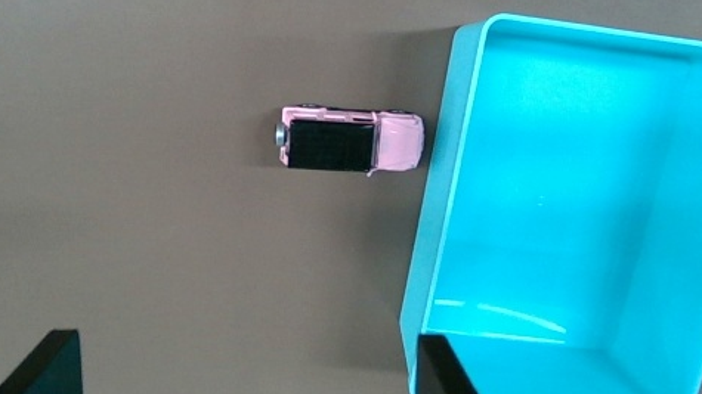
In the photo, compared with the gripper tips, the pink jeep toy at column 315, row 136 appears higher.
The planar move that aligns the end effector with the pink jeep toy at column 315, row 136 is 1.3 inches right and 1.0 inches up.
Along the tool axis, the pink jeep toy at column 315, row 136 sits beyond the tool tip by 12.5 inches.
